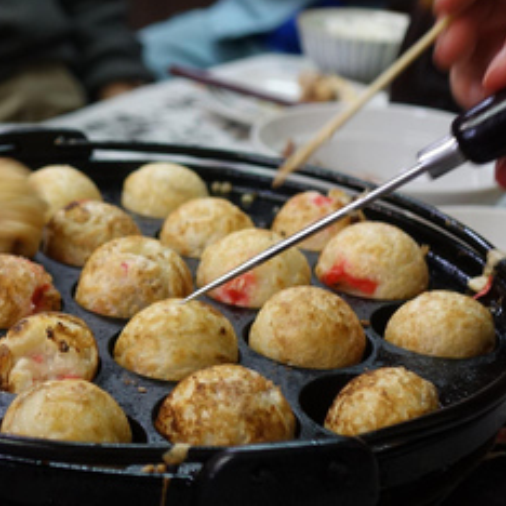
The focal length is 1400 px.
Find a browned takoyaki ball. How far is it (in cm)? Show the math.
Location: (225, 409)
Edges: (158, 409), (290, 409)
Size in the image = 290 - 158 = 132 px
True size ≈ 3.8 cm
Depth = focal length × true size / size in the image = 1400 × 3.8 / 132 = 40.3 cm
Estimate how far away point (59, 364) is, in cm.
42.7
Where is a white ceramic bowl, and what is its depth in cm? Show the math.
Location: (379, 148)
Edges: (258, 122), (502, 191)
Size in the image = √((502 - 258)² + (191 - 122)²) = 254 px
True size ≈ 12.4 cm
Depth = focal length × true size / size in the image = 1400 × 12.4 / 254 = 68.3 cm
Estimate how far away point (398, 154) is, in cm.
68.2
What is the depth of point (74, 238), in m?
0.51
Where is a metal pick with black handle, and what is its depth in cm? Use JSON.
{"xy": [453, 150], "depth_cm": 41.9}
